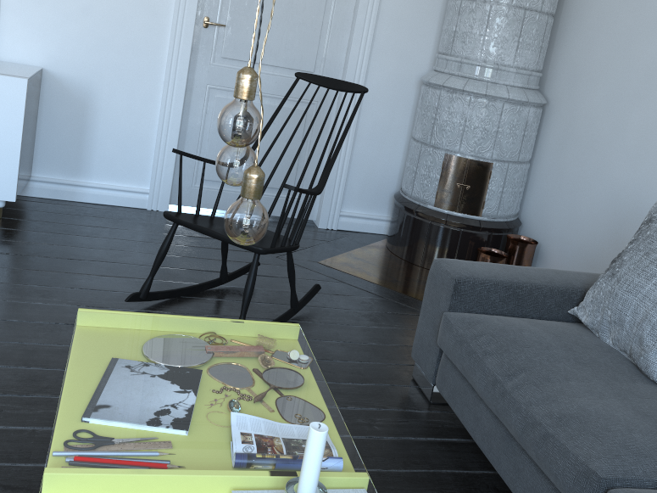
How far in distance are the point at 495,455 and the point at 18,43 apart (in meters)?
3.24

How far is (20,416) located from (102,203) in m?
2.28

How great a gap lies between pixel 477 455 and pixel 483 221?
1.93 metres

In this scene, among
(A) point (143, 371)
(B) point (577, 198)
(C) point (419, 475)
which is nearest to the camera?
(C) point (419, 475)

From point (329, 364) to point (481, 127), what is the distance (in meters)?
1.77

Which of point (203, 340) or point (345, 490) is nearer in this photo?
point (203, 340)

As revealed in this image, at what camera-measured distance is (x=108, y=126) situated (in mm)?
4203

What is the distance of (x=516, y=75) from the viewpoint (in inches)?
157

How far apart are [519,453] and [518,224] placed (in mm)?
2401

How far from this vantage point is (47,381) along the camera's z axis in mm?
2401

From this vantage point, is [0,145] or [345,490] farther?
[345,490]

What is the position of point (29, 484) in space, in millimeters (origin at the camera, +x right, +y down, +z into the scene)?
(-744, 586, 1930)

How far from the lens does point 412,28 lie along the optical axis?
4424 millimetres

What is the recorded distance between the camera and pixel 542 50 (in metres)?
4.05

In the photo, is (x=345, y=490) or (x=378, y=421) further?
(x=345, y=490)

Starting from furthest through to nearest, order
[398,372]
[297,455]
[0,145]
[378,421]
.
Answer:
1. [297,455]
2. [0,145]
3. [398,372]
4. [378,421]

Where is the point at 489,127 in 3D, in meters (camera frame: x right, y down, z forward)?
(0.87, -0.64, 4.00)

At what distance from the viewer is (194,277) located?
137 inches

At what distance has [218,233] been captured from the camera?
284 cm

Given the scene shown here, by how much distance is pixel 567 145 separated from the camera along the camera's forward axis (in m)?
4.00

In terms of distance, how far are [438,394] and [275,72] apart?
235 centimetres

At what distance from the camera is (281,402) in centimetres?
1094

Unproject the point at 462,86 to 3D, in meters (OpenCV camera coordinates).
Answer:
(0.73, -0.86, 3.98)
